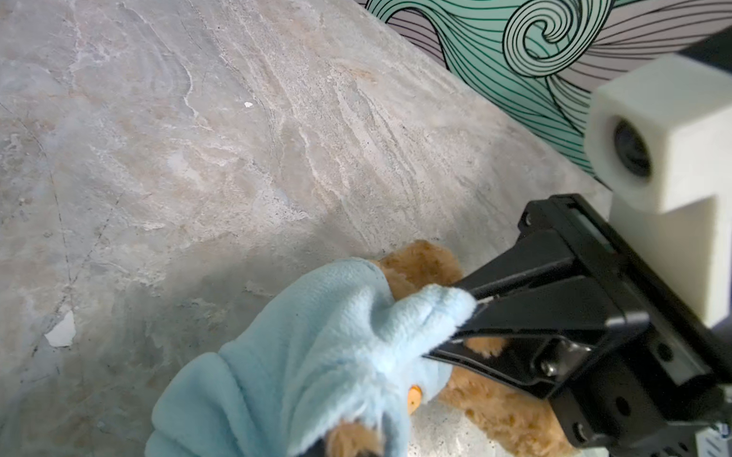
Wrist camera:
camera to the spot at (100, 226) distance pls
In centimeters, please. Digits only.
21.6
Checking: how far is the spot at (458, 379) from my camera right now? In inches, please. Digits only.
7.0
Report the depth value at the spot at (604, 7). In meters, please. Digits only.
0.492
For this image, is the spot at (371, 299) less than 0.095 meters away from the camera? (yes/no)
no
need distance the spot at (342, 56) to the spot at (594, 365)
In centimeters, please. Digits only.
42.6
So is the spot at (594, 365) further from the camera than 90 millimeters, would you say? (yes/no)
yes
